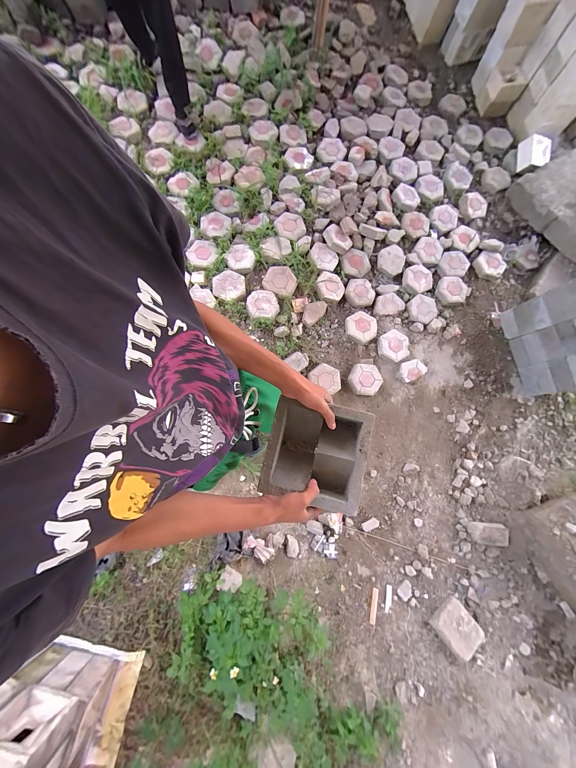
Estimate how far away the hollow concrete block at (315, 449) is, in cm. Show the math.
Edges: (344, 407), (323, 512)
True size ≈ 22.2 cm
Size in the image = √((344 - 323)² + (512 - 407)²) = 107 px
Focal length ≈ 250 px
Distance = focal length · true size / size in the image = 250 · 22.2 / 107 = 51.9 cm
